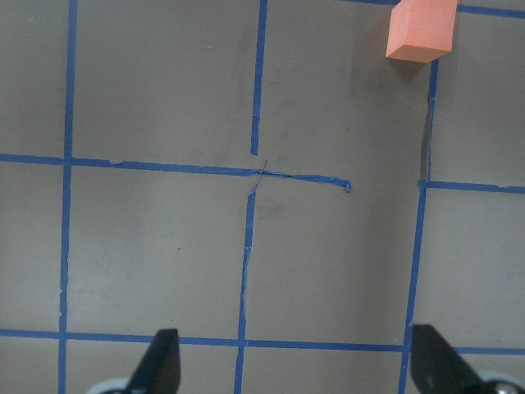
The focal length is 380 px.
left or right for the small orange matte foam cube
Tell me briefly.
Right, that's it.
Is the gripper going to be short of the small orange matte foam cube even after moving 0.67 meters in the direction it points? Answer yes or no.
no
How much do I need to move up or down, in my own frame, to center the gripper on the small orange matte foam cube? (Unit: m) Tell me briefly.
Jog 0.234 meters up.
